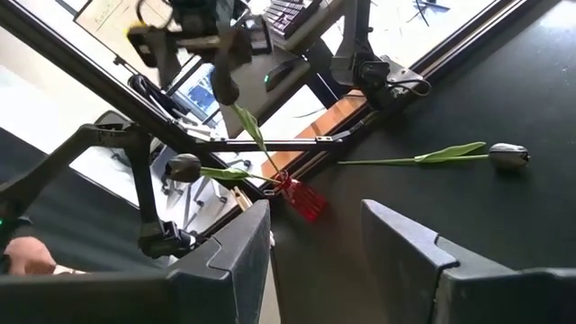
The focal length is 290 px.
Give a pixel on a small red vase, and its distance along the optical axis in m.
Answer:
(301, 200), 0.578 m

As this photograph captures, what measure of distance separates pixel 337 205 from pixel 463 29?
1.519ft

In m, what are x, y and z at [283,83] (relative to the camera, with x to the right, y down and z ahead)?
(-0.035, -0.258, 0.955)

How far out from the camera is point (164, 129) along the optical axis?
1.779ft

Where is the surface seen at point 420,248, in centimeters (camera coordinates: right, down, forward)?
(3.0, 2.0, 6.8)

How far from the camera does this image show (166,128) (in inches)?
21.35

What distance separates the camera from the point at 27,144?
2074mm

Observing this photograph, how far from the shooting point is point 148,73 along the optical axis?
2.978 metres

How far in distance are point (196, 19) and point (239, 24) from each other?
0.065m

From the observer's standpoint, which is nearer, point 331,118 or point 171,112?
point 331,118

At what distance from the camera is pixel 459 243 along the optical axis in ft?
1.280

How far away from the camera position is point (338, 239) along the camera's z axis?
0.522 meters

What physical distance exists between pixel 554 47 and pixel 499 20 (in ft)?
0.422

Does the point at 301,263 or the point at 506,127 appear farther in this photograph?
the point at 301,263

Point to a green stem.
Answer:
(250, 130)

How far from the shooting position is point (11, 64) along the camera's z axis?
2.819 metres

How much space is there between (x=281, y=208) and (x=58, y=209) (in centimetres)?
216.6

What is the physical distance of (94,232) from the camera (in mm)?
2195
